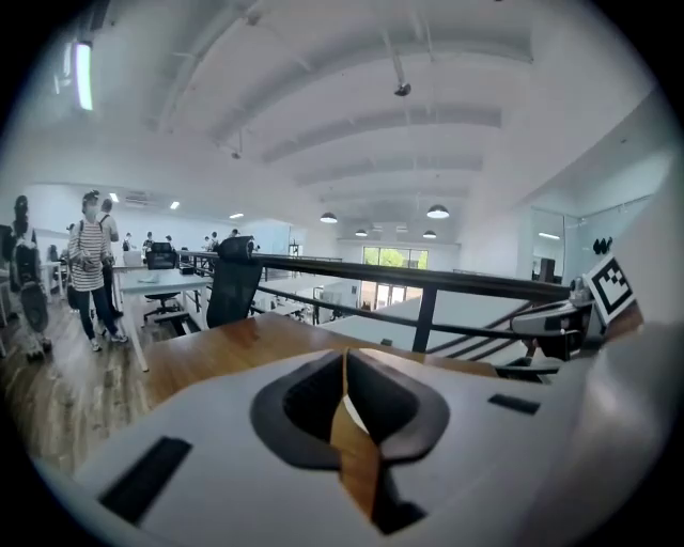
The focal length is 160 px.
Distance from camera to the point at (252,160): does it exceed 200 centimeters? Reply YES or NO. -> YES
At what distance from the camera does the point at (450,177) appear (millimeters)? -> 3428 millimeters
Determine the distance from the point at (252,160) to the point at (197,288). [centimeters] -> 389.9 centimeters
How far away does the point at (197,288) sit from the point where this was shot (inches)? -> 44.6 inches
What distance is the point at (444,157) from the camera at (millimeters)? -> 2939 millimeters
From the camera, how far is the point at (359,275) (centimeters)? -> 71.4 centimeters
